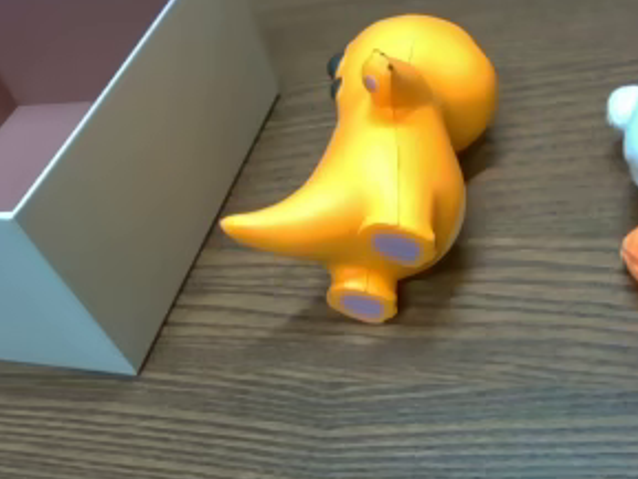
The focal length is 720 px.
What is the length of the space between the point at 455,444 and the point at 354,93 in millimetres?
132

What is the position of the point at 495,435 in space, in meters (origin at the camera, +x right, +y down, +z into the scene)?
(0.058, 0.065, 0.231)

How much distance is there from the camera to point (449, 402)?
0.800ft

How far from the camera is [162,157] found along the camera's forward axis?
0.309 m

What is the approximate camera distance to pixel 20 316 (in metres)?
0.283

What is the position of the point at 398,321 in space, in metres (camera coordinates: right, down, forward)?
(0.031, 0.032, 0.275)

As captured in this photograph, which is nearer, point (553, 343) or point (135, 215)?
point (553, 343)

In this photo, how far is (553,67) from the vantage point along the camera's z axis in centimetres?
36.2

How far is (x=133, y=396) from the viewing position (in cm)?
28.3

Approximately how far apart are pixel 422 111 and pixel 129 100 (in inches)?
4.50

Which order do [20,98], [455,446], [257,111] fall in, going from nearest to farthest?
1. [455,446]
2. [257,111]
3. [20,98]

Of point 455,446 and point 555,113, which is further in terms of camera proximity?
point 555,113

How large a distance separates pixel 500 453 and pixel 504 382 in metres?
0.027

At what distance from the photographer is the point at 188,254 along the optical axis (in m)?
0.328

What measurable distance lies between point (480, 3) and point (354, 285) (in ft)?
0.772

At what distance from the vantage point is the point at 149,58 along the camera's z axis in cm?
29.8

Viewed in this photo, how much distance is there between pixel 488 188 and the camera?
31.3 centimetres
